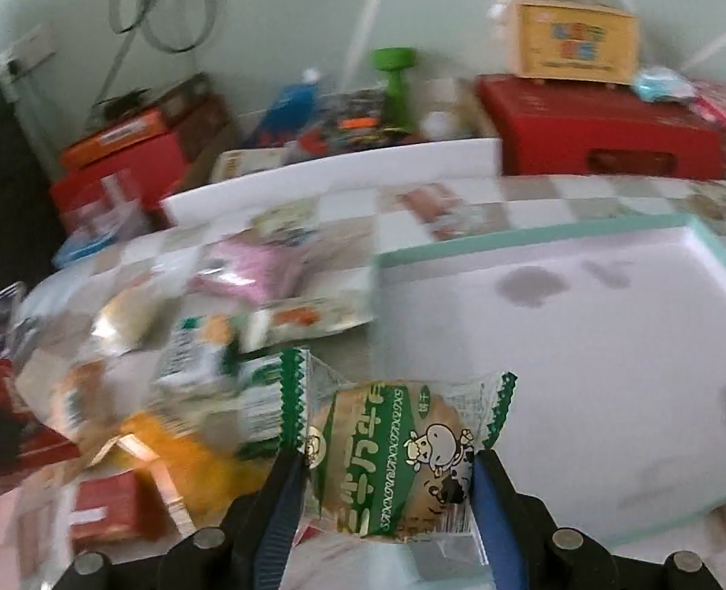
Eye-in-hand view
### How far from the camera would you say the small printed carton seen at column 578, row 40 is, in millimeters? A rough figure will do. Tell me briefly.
Maybe 500 mm.

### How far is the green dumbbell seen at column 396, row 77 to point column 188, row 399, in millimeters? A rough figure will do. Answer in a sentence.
It comes to 578 mm.

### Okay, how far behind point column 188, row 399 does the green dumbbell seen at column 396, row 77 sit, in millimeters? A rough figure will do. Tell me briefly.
Estimated 338 mm.

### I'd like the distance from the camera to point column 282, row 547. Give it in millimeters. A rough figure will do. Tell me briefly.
Maybe 83 mm.

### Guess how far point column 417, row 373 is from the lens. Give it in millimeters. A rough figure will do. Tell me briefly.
Around 264 mm.

